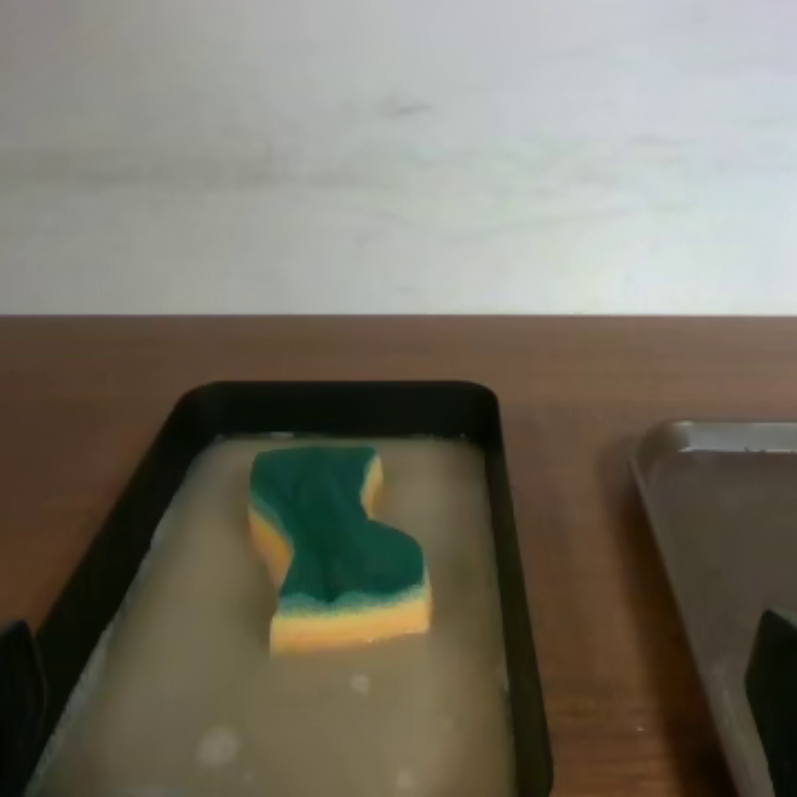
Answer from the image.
Question: What would you say the width of the green-and-yellow sponge is?
Answer: 6.9 cm.

Question: I'd like the distance from the camera to the green-and-yellow sponge.
Answer: 31.2 cm.

